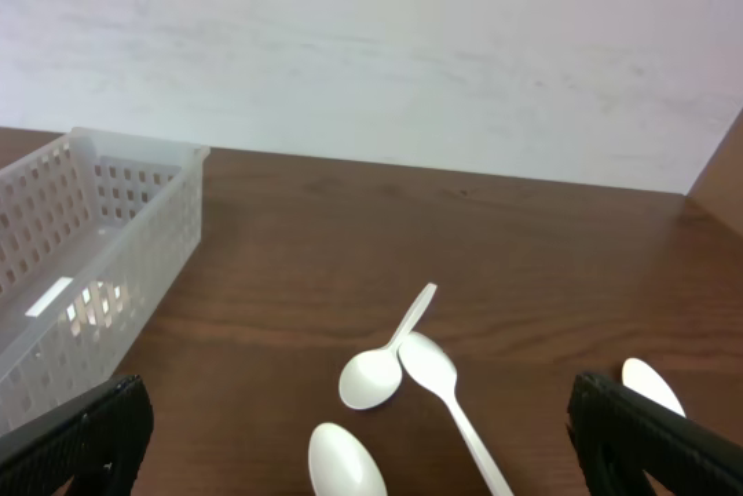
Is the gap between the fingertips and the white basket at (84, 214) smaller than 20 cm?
no
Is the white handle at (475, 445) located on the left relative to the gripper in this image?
no
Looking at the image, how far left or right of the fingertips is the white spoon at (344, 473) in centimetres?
Best guess: 0.4 cm left.
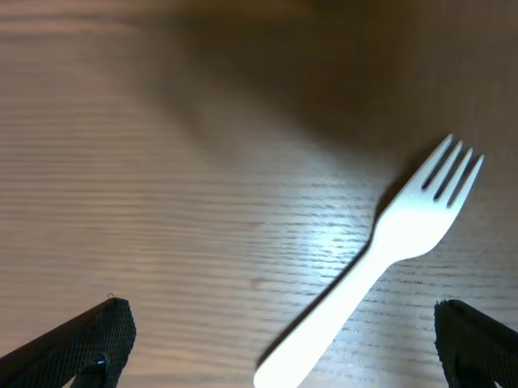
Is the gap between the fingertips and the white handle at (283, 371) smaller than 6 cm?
no
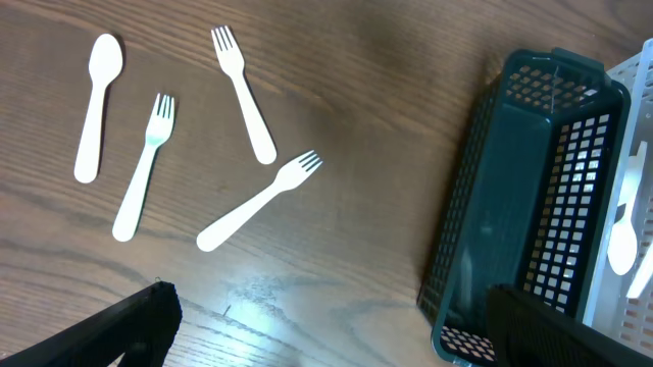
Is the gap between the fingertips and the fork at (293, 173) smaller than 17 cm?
no
